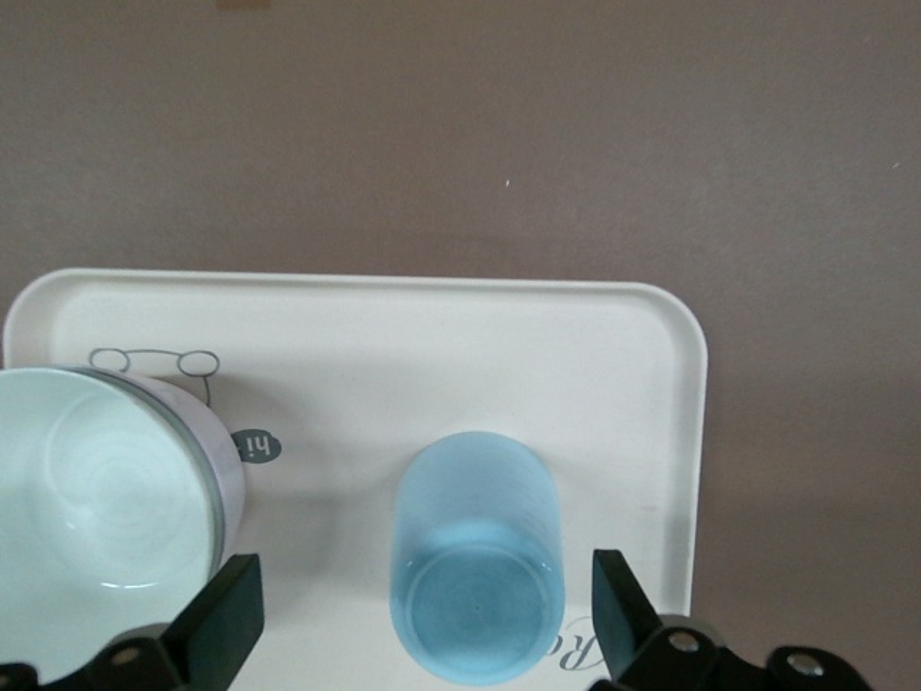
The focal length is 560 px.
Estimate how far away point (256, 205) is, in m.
0.245
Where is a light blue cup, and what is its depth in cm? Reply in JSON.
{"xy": [477, 554], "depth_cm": 16.2}
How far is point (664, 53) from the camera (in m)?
0.239
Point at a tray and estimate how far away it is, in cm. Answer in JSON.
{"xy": [430, 333], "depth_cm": 24.9}
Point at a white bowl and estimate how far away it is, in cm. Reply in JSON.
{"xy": [102, 495], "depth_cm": 24.1}
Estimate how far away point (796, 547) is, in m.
0.260
